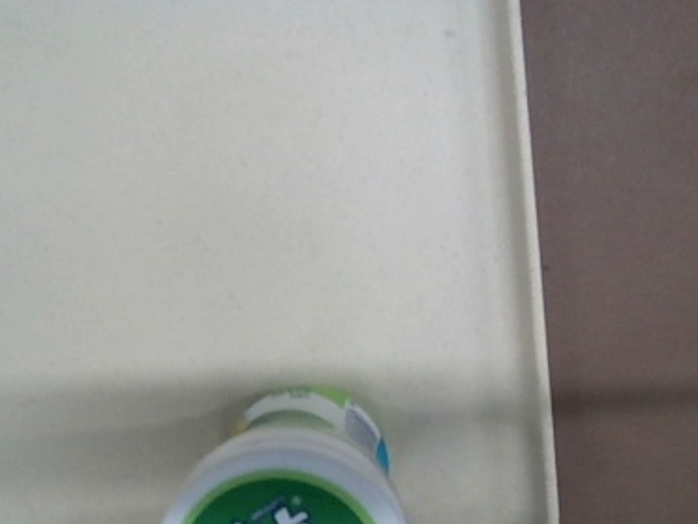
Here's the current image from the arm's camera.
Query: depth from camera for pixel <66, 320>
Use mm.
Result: From where the picture was taken, pixel <66, 320> is about 225 mm away.
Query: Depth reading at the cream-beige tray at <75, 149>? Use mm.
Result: In this image, the depth of the cream-beige tray at <75, 149> is roughly 225 mm.
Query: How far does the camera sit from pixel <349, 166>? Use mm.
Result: The depth at pixel <349, 166> is 225 mm.
